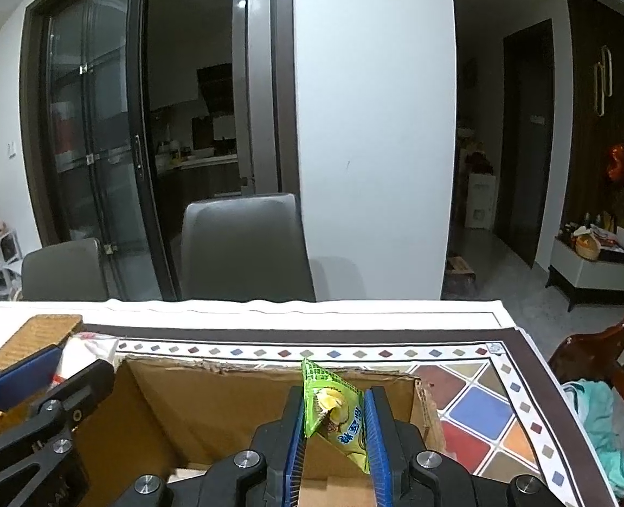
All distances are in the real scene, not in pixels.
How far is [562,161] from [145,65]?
258.2 centimetres

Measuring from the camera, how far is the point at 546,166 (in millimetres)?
2105

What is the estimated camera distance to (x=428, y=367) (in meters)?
0.412

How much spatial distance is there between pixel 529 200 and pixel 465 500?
3.058m

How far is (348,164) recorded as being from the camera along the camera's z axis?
1234 millimetres

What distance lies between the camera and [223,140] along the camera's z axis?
137.94 inches

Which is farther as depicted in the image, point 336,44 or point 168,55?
point 168,55

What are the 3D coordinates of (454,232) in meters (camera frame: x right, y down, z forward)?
(1.389, -0.235, 3.097)

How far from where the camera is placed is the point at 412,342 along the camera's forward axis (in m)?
0.465

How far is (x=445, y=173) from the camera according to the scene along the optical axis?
120.4 centimetres

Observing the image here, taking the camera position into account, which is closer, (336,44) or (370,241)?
(336,44)

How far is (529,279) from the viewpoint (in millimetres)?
2159

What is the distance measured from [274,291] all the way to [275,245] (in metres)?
0.135

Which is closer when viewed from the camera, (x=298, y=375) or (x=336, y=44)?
(x=298, y=375)

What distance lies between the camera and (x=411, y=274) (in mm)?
1381

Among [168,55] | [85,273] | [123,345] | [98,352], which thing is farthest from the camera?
[168,55]

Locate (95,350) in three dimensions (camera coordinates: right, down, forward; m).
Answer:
(-0.113, 0.045, 0.141)

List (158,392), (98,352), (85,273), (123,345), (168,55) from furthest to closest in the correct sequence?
(168,55), (85,273), (123,345), (158,392), (98,352)

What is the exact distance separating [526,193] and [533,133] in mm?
559

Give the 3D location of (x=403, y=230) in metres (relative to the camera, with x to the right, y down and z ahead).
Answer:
(0.363, -0.097, 1.313)

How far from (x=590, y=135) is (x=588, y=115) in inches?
5.65

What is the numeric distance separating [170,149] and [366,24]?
3111 mm

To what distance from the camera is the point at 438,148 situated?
3.843 ft
